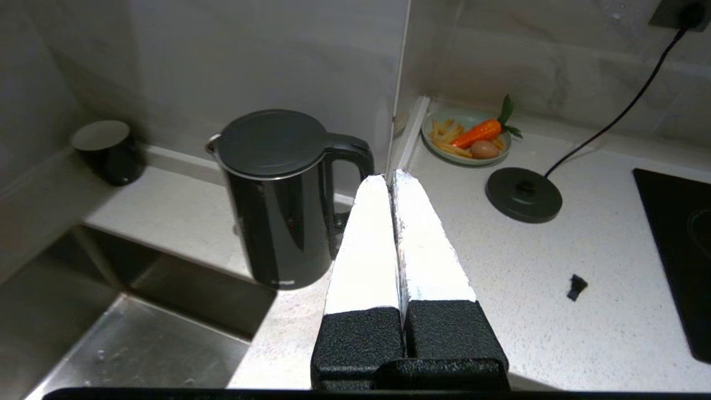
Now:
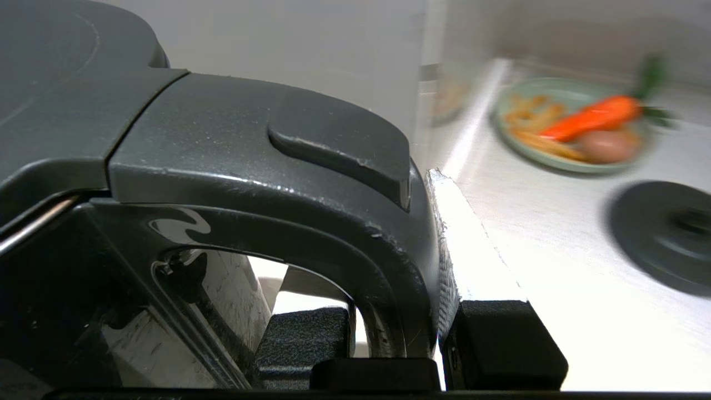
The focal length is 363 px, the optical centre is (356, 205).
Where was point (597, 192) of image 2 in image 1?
[480, 175]
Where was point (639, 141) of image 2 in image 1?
[503, 146]
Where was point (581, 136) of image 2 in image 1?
[472, 144]
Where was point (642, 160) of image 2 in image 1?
[505, 156]
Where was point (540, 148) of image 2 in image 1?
[449, 151]
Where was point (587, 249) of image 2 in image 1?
[476, 205]
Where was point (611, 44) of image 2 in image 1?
[486, 88]
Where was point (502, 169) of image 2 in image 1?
[429, 165]
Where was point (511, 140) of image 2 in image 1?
[433, 147]
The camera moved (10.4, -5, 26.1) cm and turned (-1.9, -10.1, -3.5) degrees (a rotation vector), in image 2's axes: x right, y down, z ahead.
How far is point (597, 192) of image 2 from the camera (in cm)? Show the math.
Match in image 1: (480, 175)
Lens distortion: small
Corrected for the turn = (480, 175) rotated by (1.9, 10.1, 3.5) degrees = (560, 170)
Parallax in x = 560 - 597 = -37 px
Pixels from centre = 560 - 356 = 204 px
Depth = (focal length · move right - pixels from centre · move ahead) / parallax = (363 · 10.4 - 204 · 26.1) / (-37) = (3775.2 - 5324.4) / (-37) = -1549.2 / (-37) = 41.9 cm
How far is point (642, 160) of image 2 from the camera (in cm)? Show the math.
Match in image 1: (505, 156)
Lens distortion: small
Corrected for the turn = (505, 156) rotated by (1.9, 10.1, 3.5) degrees = (591, 151)
Parallax in x = 591 - 642 = -51 px
Pixels from centre = 591 - 356 = 235 px
Depth = (focal length · move right - pixels from centre · move ahead) / parallax = (363 · 10.4 - 235 · 26.1) / (-51) = (3775.2 - 6133.5) / (-51) = -2358.3 / (-51) = 46.2 cm
